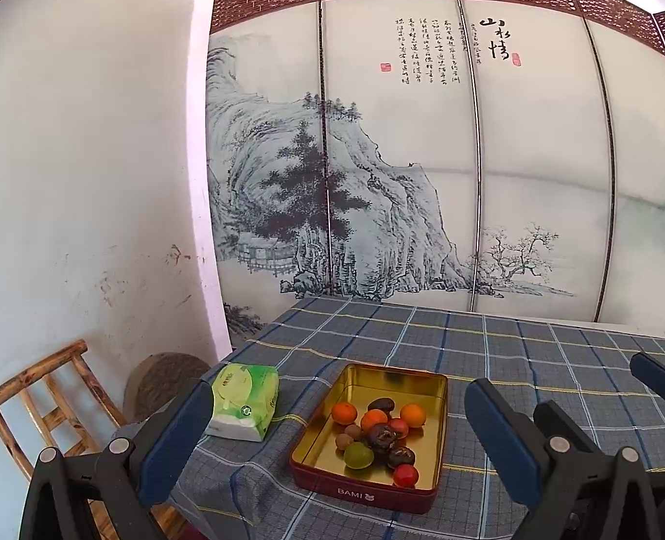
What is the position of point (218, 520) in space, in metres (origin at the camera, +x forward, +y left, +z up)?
(0.271, 0.157, -0.329)

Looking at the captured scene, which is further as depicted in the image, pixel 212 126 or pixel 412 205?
pixel 212 126

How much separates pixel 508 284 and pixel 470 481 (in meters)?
0.757

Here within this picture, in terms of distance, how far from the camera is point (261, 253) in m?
1.109

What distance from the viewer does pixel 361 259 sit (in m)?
1.011

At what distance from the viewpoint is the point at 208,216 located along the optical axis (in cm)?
113.2

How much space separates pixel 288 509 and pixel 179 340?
3.305ft

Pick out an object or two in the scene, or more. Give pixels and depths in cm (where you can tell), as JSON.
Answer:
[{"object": "red tin", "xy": [362, 489], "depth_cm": 25.9}, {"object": "round stump", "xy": [166, 385], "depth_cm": 87.9}, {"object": "green tissue pack", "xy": [243, 399], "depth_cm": 39.4}, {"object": "painted folding screen", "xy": [438, 159], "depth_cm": 85.9}, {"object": "wooden stool", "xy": [43, 401]}]

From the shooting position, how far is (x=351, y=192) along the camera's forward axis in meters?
0.959

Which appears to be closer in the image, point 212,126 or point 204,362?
point 212,126

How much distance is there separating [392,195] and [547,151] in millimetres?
556

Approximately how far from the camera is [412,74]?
2.639 ft

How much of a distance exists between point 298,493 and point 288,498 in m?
0.015

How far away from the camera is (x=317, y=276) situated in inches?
42.22

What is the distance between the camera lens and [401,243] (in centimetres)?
96.0

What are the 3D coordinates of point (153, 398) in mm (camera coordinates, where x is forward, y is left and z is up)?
(821, 616, -425)

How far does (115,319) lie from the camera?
0.811 m

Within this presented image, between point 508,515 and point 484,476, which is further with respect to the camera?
point 484,476
